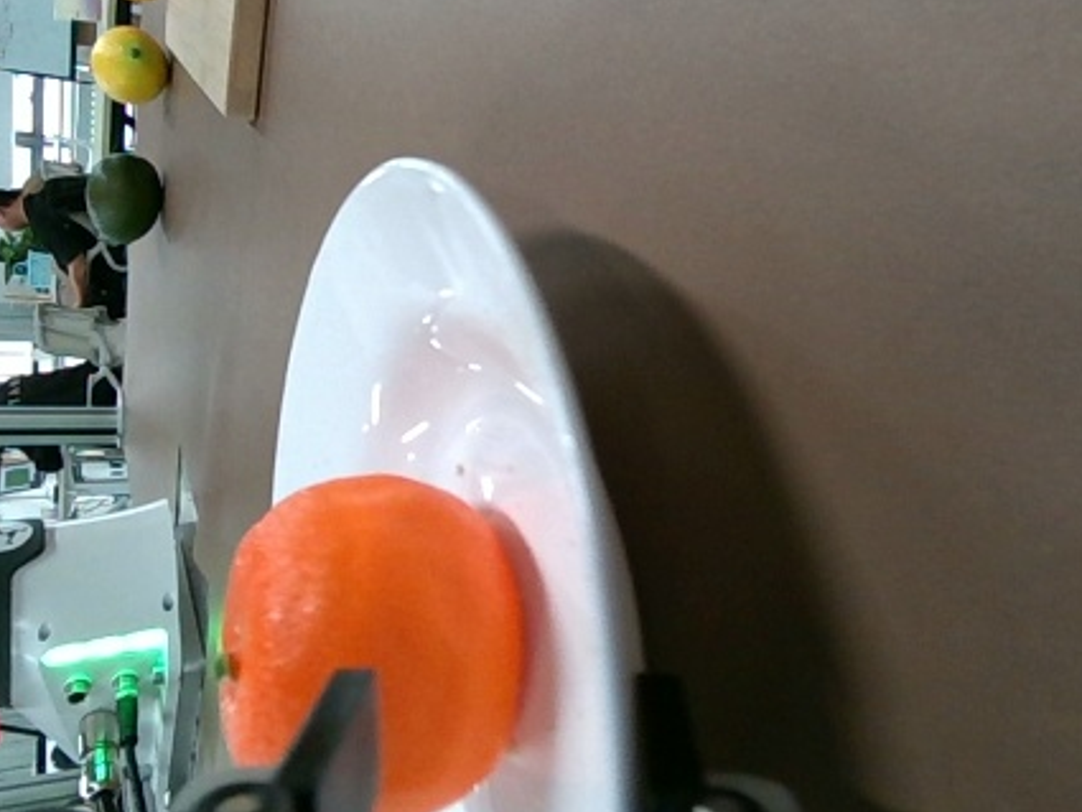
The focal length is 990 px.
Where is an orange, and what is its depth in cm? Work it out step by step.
Pixel: (370, 571)
Opposite edges: (221, 643), (521, 653)
Span in pixels = √((521 − 221)² + (653 − 643)²) = 300 px
True span ≈ 6.1 cm
Depth = focal length × true span ÷ span in pixels = 990 × 6.1 ÷ 300 = 20.1 cm
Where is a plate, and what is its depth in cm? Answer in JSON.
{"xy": [426, 367], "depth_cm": 24.8}
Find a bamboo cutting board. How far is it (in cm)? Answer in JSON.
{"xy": [217, 8], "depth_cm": 55.3}
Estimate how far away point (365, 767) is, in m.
0.157
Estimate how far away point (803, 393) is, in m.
0.150
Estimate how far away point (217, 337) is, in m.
0.623
